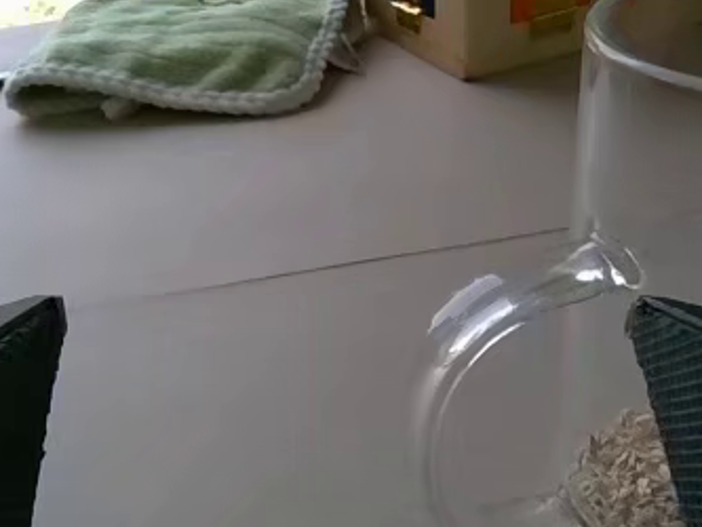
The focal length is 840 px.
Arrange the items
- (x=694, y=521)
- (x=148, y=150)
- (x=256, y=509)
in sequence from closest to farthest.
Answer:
(x=694, y=521) → (x=256, y=509) → (x=148, y=150)

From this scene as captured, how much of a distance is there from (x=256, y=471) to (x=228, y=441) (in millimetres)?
15

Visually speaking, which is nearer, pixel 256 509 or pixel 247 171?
pixel 256 509

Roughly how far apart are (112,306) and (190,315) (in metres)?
0.032

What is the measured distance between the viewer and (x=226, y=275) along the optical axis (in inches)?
12.26

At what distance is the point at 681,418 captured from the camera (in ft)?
0.313

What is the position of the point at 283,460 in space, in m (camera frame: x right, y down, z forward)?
(-0.018, 0.052, 0.217)

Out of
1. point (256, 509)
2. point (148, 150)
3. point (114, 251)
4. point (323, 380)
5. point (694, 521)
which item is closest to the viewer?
point (694, 521)

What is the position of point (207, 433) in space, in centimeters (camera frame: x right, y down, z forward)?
(-4.0, 4.8, 22.9)

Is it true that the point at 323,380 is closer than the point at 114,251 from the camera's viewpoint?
Yes

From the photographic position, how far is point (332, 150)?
0.393 meters

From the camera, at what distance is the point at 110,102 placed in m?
0.435

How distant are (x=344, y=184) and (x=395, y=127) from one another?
0.056m

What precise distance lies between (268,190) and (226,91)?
3.56 inches

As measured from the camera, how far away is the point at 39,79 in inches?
16.43

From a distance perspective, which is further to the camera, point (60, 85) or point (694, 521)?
point (60, 85)

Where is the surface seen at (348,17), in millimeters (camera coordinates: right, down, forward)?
(-2, -141, 477)

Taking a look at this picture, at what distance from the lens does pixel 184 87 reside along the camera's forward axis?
433 mm

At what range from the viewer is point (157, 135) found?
1.382ft

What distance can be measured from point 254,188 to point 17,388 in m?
0.292

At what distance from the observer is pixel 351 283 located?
0.984 feet

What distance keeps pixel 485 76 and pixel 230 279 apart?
0.660ft

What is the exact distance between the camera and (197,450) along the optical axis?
0.223 meters
